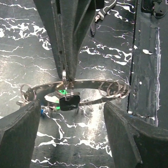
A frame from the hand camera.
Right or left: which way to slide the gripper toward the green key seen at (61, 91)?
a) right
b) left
b
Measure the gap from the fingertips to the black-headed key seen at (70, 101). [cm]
0.6 cm.
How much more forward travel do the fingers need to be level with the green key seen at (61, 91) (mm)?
7 mm.
